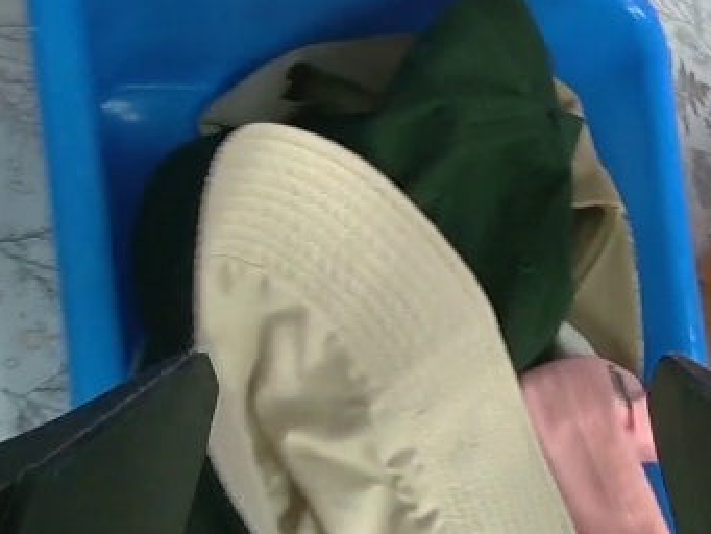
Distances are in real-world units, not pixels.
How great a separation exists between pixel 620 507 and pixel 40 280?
0.943 feet

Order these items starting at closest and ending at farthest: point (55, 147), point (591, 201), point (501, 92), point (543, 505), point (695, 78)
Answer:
point (55, 147) → point (501, 92) → point (543, 505) → point (591, 201) → point (695, 78)

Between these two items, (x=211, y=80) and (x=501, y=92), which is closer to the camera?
(x=501, y=92)

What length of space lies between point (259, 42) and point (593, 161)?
7.05 inches

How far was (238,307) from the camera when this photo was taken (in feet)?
1.09

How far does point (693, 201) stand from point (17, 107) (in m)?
0.47

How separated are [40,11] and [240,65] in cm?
14.4

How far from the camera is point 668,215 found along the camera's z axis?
0.41m

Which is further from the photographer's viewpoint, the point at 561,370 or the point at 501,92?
the point at 561,370

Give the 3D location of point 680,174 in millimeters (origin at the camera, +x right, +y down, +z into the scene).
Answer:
(173, -50, 415)

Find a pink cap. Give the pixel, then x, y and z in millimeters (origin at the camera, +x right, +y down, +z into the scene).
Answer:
[611,489], at (118, 103, 362)

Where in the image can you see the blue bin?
(88, 69)

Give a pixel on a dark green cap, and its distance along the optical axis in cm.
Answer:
[476,142], 31.3 cm

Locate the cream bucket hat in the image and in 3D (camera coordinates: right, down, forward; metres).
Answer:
[384, 468], at (0.013, 0.085, 0.342)

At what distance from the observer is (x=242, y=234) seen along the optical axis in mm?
309

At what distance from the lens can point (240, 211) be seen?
0.981 feet

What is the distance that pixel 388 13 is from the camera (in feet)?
1.30

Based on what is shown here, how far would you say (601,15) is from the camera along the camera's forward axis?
0.41 m

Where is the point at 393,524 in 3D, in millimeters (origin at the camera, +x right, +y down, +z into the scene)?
(16, 109, 342)

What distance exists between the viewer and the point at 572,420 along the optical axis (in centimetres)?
36.8

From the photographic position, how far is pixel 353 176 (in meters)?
0.31
